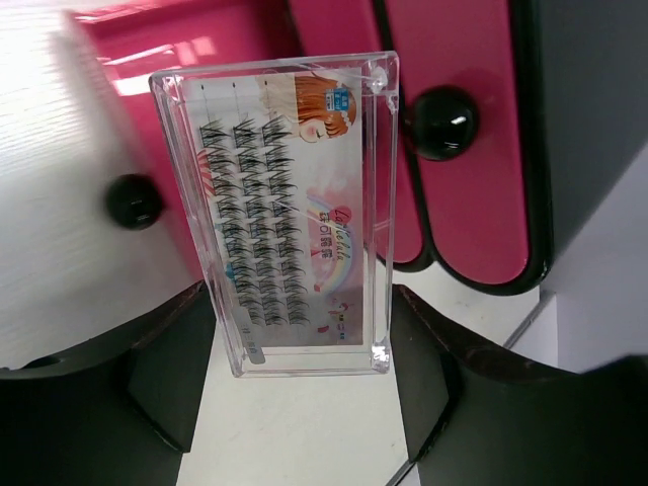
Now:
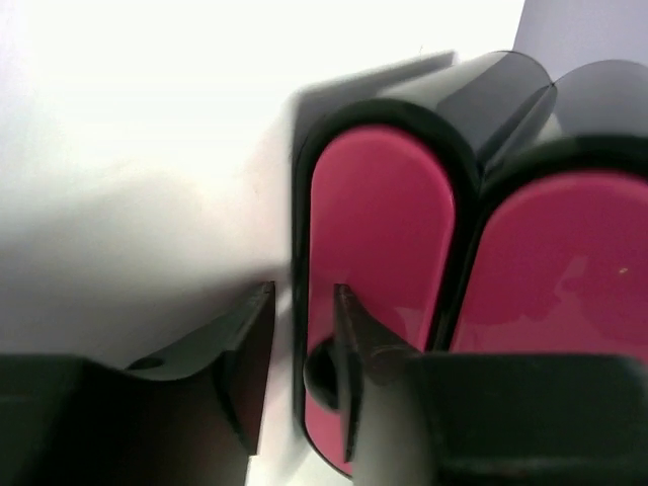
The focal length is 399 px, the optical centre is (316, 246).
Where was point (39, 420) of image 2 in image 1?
on the gripper
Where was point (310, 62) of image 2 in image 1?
out of view
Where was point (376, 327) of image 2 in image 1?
on the gripper
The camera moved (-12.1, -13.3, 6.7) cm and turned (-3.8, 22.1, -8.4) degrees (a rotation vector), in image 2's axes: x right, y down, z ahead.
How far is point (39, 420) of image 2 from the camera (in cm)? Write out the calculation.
In image 1: it moves with the camera, so can't triangulate
Depth by eye ≈ 3.1 cm
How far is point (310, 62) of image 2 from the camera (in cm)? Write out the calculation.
In image 1: out of view, so can't triangulate
Depth by eye ≈ 12.6 cm
